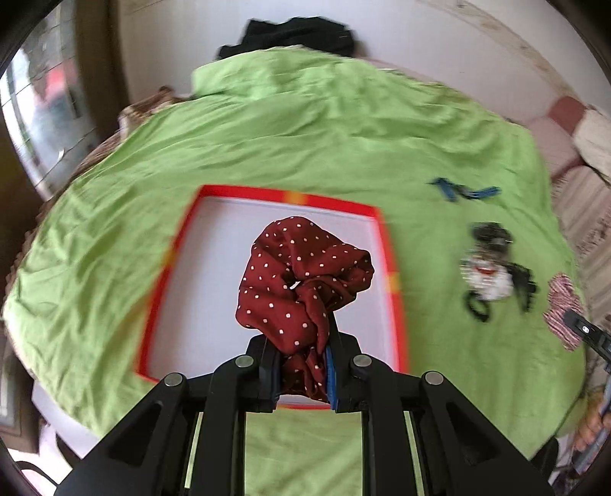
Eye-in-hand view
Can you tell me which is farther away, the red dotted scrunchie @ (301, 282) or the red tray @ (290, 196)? The red tray.
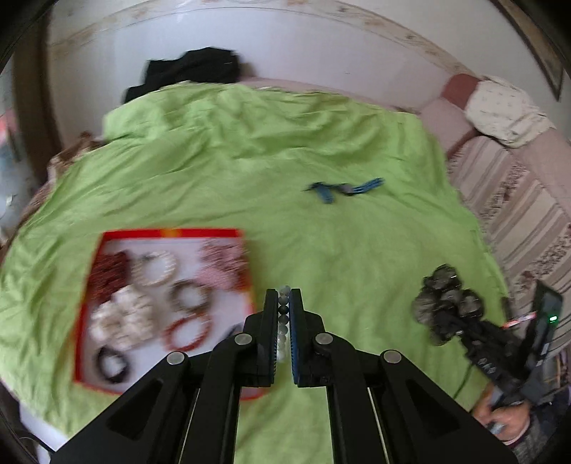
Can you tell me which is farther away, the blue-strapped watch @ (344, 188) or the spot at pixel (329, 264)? The blue-strapped watch @ (344, 188).
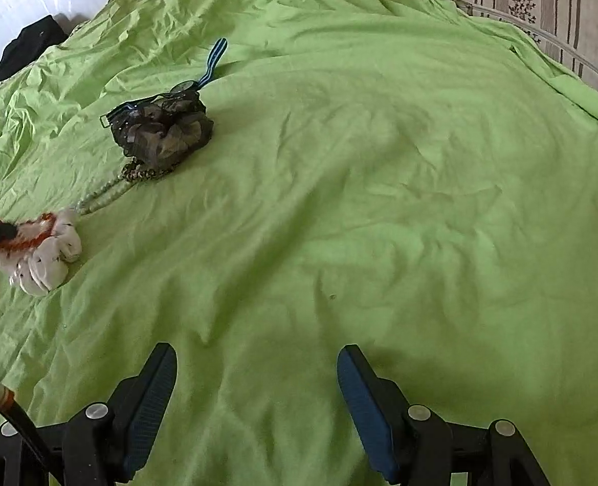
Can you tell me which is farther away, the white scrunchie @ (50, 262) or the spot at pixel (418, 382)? The white scrunchie @ (50, 262).
